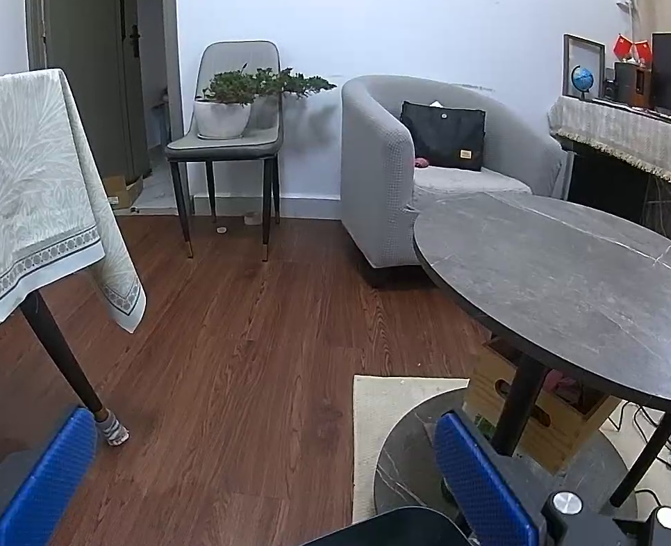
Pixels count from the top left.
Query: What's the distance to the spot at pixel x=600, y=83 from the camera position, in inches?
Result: 63.7
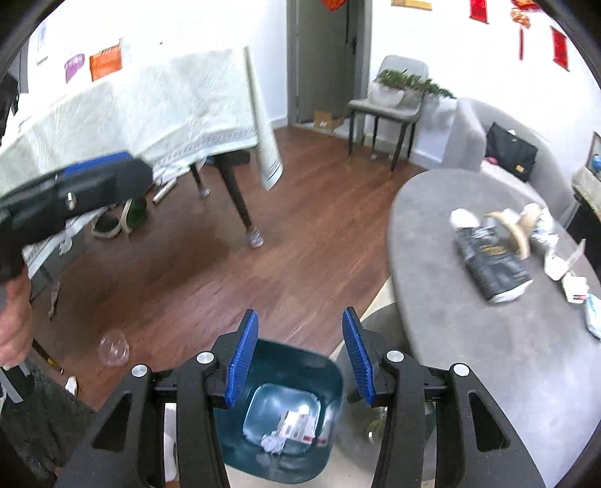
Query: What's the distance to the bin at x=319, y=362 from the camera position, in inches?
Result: 14.1
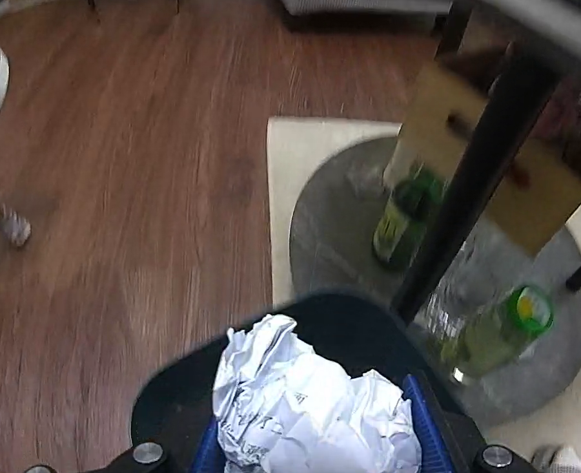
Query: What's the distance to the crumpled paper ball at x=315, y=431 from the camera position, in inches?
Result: 3.1
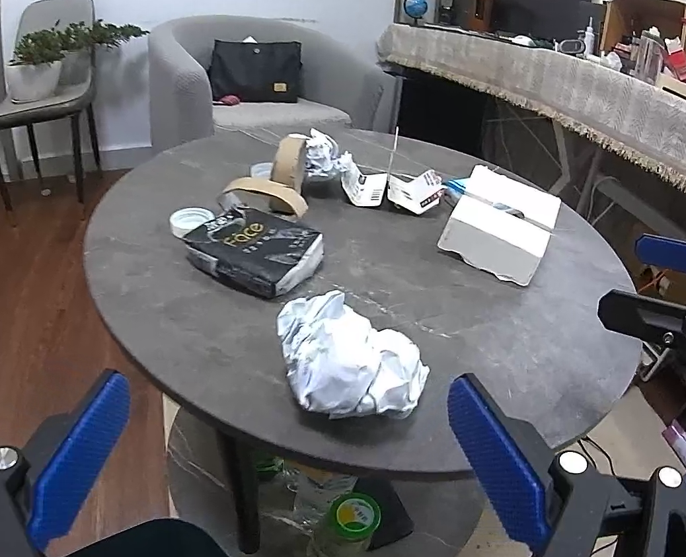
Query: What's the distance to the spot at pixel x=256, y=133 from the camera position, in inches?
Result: 18.7
